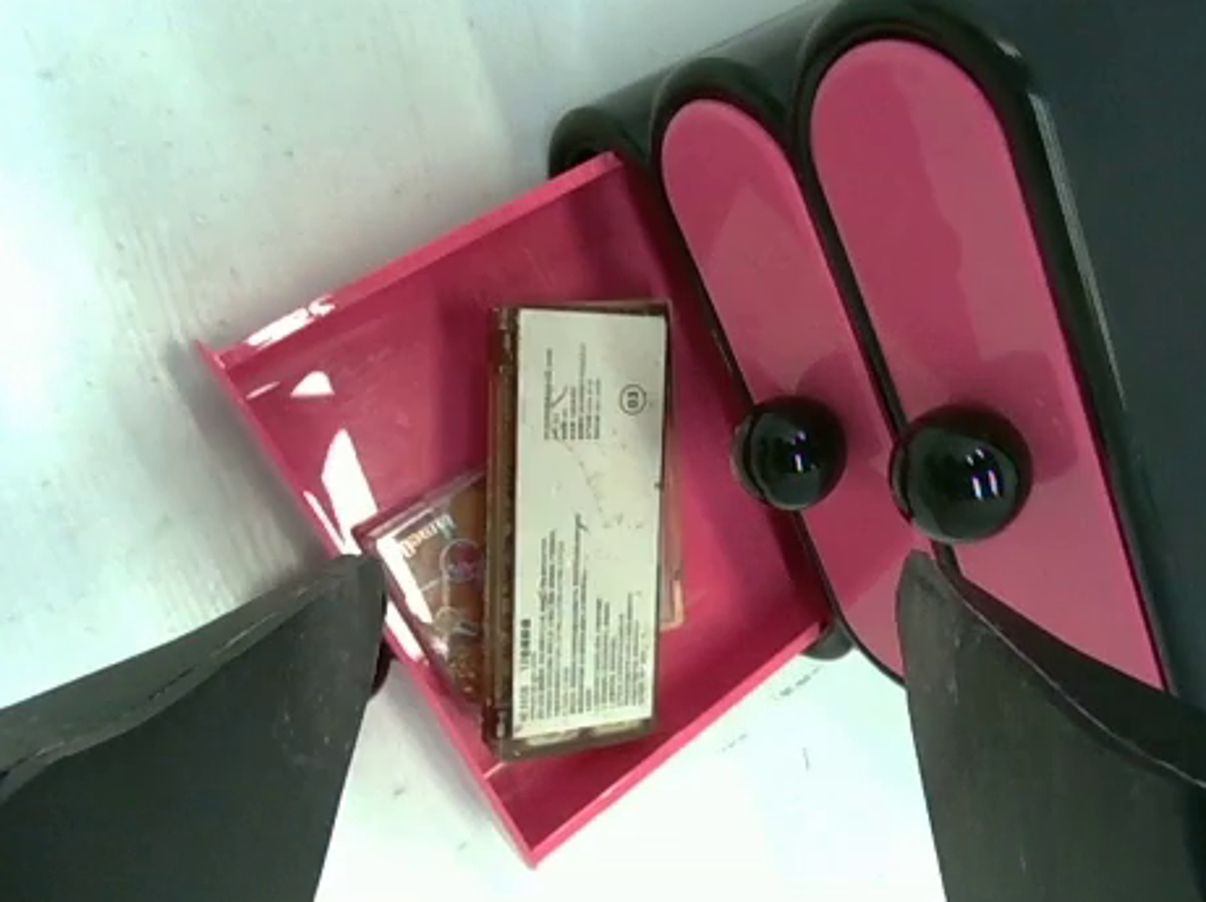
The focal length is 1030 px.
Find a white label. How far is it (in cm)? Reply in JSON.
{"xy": [589, 364], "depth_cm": 28.8}
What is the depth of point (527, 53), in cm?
31.8
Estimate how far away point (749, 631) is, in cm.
35.4
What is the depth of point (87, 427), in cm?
26.1
